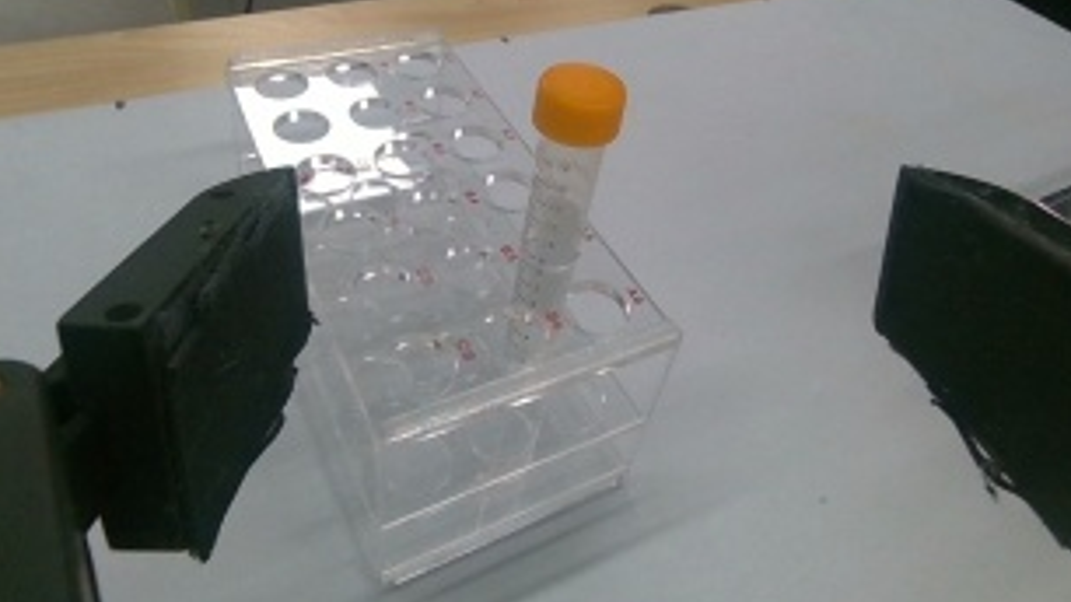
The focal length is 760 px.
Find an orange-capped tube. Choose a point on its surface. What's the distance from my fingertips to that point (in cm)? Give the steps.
Where the fingertips would meet: at (581, 213), depth: about 11.2 cm
Orange-capped tube: at (579, 89), depth: about 17.4 cm
Ahead = object depth - fingertip depth = 17.4 - 11.2 = 6.2 cm
Right of the fingertips: about 0.5 cm
Down from the fingertips: about -2.7 cm
Total distance = sqrt(ahead^2 + right^2 + down^2) = sqrt(6.2^2 + 0.5^2 + (-2.7)^2) = 6.8 cm
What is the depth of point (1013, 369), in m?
0.077
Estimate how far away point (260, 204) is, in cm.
8.3
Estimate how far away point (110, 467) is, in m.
0.065
